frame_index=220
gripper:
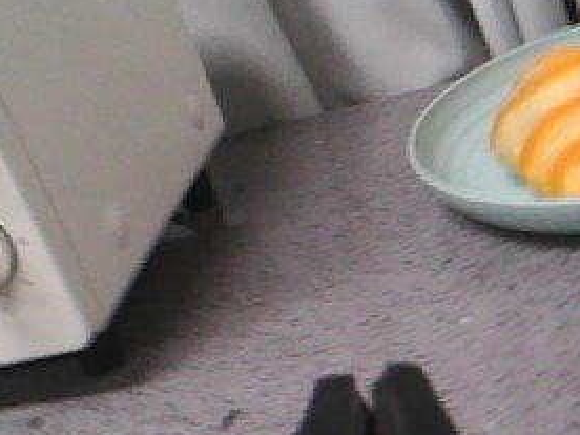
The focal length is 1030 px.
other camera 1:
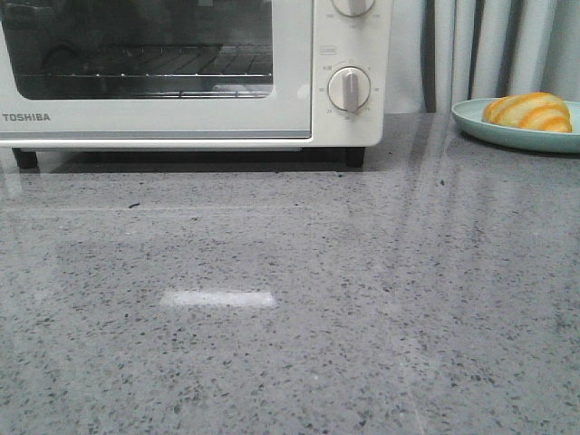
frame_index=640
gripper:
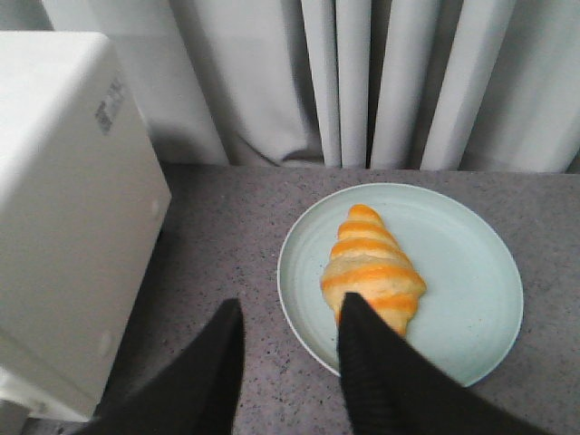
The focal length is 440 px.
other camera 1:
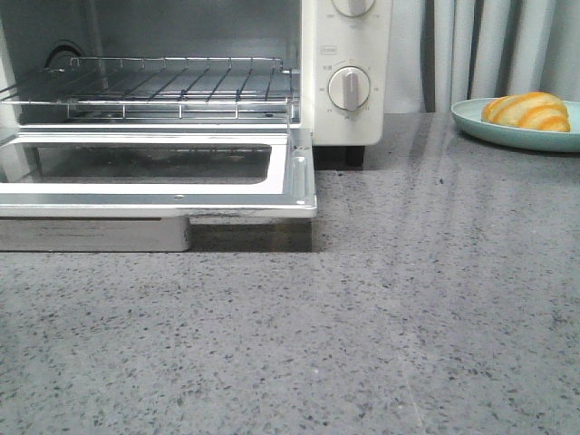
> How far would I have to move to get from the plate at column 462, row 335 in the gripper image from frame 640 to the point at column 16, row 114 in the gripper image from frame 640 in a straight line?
352 millimetres
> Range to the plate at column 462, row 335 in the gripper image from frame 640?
365 millimetres
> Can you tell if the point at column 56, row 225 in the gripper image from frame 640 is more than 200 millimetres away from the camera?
yes
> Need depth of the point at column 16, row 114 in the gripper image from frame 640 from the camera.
253 millimetres
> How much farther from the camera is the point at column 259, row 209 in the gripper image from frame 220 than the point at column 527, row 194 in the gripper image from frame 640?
84 millimetres
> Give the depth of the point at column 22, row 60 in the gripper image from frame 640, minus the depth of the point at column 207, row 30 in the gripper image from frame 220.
-351 millimetres
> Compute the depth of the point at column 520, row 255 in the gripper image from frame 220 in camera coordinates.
418 millimetres
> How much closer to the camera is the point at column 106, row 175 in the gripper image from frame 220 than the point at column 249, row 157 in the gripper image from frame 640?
102 millimetres
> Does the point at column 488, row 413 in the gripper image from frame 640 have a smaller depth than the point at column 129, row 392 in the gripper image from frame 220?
yes
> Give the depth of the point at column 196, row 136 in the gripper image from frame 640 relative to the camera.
489 millimetres
